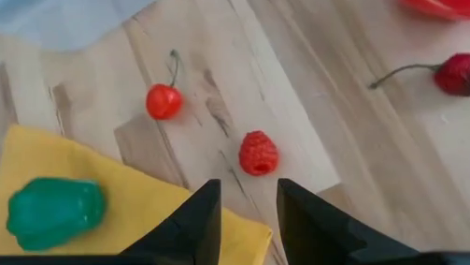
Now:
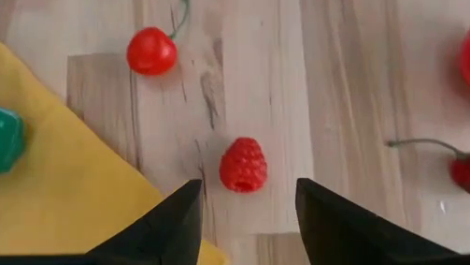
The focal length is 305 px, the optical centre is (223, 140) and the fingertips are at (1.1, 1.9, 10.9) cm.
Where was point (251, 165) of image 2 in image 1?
[259, 150]
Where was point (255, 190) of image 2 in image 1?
[273, 168]
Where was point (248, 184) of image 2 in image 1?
[264, 165]
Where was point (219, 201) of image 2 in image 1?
[252, 189]
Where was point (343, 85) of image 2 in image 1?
[314, 59]
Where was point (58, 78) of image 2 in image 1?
[112, 147]
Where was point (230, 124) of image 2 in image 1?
[239, 128]
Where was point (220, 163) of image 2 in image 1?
[239, 158]
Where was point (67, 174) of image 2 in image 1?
[138, 208]
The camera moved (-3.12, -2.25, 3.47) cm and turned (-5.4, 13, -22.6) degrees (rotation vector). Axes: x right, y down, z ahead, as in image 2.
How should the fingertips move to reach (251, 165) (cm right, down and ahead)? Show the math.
Match in image 1: (259, 150)
Lens distortion: small
Without the rotation = (259, 150) rotated by (5.4, -13, 22.6) degrees = (190, 121)
Shift in x = 190 - 251 = -61 px
Pixels from centre = 190 - 223 = -33 px
Depth = (focal length × move right - pixels from centre × move ahead) / shift = (305 × (-3.12) - (-33) × 3.47) / (-61) = (-951.6 - (-114.51)) / (-61) = -837.09 / (-61) = 13.7 cm
Right of the camera = (x - centre x) × depth / focal length = (251 - 223) × 13.7 / 305 = 1.3 cm
Down from the camera = (y - centre y) × depth / focal length = (165 - 140) × 13.7 / 305 = 1.1 cm
Offset = (right, down, depth) - fingertips = (1.3, 1.1, 13.7) - (1.1, 1.9, 10.9) = (0.2, -0.8, 2.8) cm
Would closing now pinch that exact spot? no
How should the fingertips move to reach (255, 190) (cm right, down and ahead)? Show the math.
Match in image 1: (273, 168)
Lens distortion: small
Without the rotation = (273, 168) rotated by (5.4, -13, 22.6) degrees = (196, 143)
Shift in x = 196 - 255 = -59 px
Pixels from centre = 196 - 223 = -27 px
Depth = (focal length × move right - pixels from centre × move ahead) / shift = (305 × (-3.12) - (-27) × 3.47) / (-59) = (-951.6 - (-93.69)) / (-59) = -857.91 / (-59) = 14.5 cm
Right of the camera = (x - centre x) × depth / focal length = (255 - 223) × 14.5 / 305 = 1.5 cm
Down from the camera = (y - centre y) × depth / focal length = (190 - 140) × 14.5 / 305 = 2.4 cm
Offset = (right, down, depth) - fingertips = (1.5, 2.4, 14.5) - (1.1, 1.9, 10.9) = (0.4, 0.5, 3.6) cm
Would closing now pinch that exact spot? no
